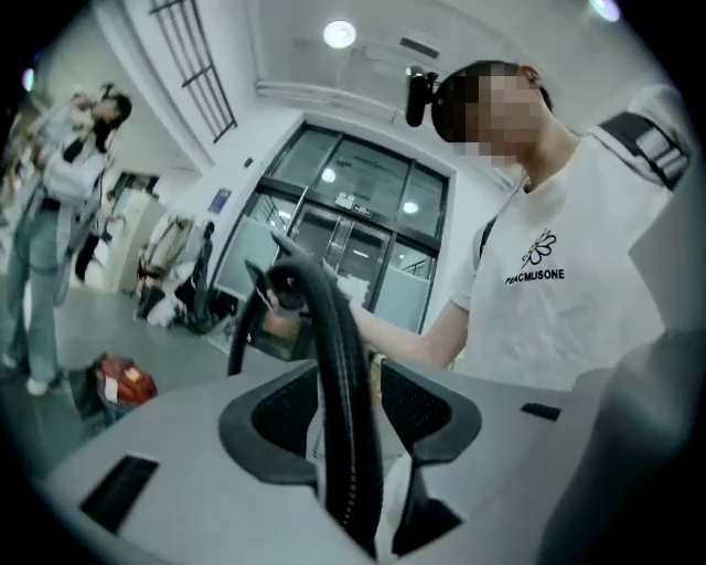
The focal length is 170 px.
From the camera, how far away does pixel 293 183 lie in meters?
2.628

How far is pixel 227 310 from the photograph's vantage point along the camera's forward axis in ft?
8.609

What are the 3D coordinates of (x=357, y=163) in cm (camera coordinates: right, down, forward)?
(13.0, -236.5, 303.8)

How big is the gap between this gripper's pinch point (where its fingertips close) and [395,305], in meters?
2.754

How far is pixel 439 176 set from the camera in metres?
3.214

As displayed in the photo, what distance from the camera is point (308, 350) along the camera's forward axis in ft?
7.932

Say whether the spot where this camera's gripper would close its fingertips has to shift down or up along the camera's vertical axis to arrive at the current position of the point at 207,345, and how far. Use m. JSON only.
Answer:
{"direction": "down", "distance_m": 0.810}

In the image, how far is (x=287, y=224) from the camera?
268.2 centimetres

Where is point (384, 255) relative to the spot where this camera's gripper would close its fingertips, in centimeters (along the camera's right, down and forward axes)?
(54.7, -45.1, 267.2)

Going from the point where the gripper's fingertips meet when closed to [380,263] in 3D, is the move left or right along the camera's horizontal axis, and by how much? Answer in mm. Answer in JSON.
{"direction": "right", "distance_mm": 466}

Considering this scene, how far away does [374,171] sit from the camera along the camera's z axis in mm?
3066

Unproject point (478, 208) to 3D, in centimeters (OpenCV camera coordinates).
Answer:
(265.2, -148.9, 286.2)

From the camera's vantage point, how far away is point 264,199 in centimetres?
268.8

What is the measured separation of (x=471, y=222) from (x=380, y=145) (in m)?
2.522

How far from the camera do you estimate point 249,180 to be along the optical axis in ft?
7.577

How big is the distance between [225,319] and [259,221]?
1.722 m

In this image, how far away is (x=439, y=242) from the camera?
290.1 cm

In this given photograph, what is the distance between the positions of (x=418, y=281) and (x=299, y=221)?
7.569 ft

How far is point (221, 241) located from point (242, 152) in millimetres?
1701

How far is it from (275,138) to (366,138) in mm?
1895

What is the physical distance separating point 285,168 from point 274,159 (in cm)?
27.7

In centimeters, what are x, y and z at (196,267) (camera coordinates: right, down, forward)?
(-215.1, -15.7, 183.5)
